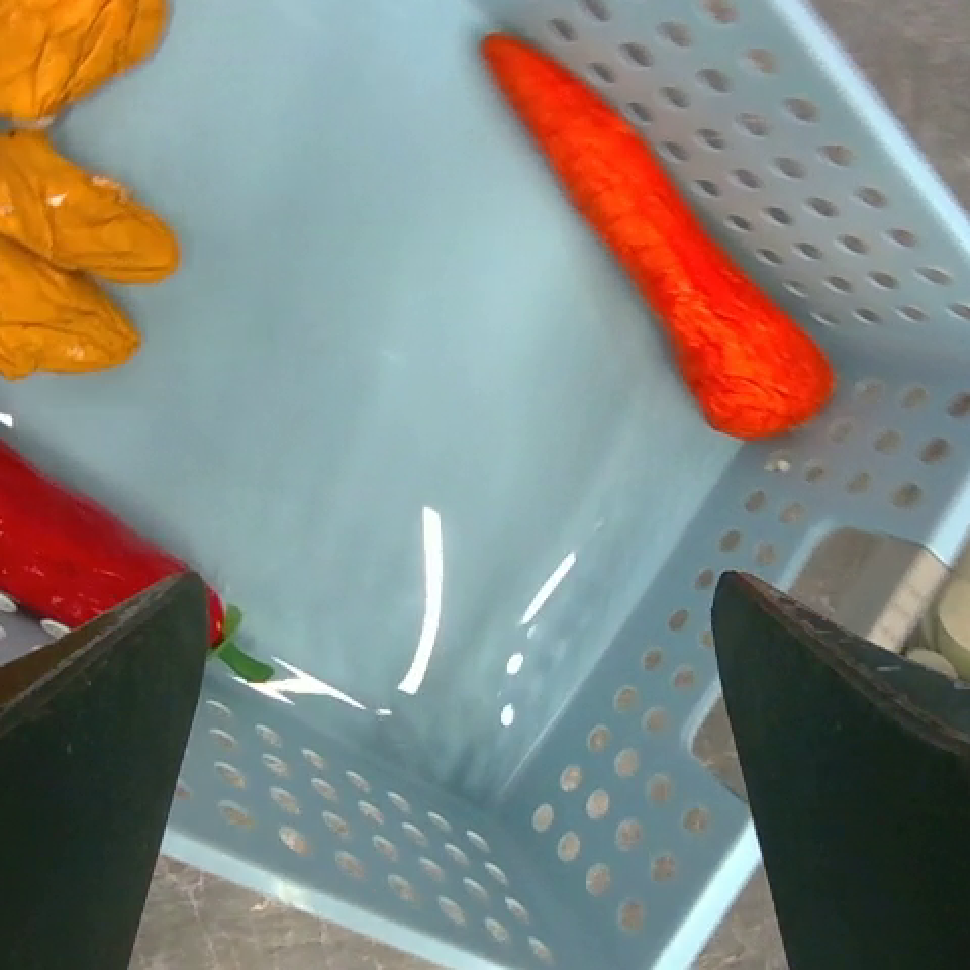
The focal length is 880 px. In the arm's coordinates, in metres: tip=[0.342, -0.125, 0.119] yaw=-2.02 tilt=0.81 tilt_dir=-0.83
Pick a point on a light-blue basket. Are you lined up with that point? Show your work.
Light-blue basket: pixel (395, 429)
Going straight down, the gripper lands at: (327, 505)
Offset right in the image ≈ 0.020 m
Offset up in the image ≈ 0.021 m
Image right, in the arm's axes = (cos(yaw), sin(yaw)) = (cos(-2.02), sin(-2.02)) = (-0.434, -0.901)
Image up, in the arm's axes = (-sin(yaw), cos(yaw)) = (0.901, -0.434)
Move = offset right × image right + offset up × image up = 0.020 × (-0.434, -0.901) + 0.021 × (0.901, -0.434) = (0.010, -0.027) m
Goal = tip + move = (0.342, -0.125) + (0.010, -0.027) = (0.352, -0.152) m
Length of the move = √(0.010² + (-0.027)²) = 0.029 m
Lined up (within 0.02 m)? 0.029 ≥ 0.02, so no
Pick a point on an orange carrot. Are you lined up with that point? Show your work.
Orange carrot: pixel (756, 372)
Going straight down, the gripper lands at: (327, 505)
Offset right in the image ≈ 0.119 m
Offset up in the image ≈ 0.036 m
Image right, in the arm's axes = (cos(yaw), sin(yaw)) = (cos(-2.02), sin(-2.02)) = (-0.434, -0.901)
Image up, in the arm's axes = (-sin(yaw), cos(yaw)) = (0.901, -0.434)
Move = offset right × image right + offset up × image up = 0.119 × (-0.434, -0.901) + 0.036 × (0.901, -0.434) = (-0.019, -0.123) m
Goal = tip + move = (0.342, -0.125) + (-0.019, -0.123) = (0.323, -0.248) m
Length of the move = √((-0.019)² + (-0.123)²) = 0.124 m
Lined up (within 0.02 m)? 0.124 ≥ 0.02, so no
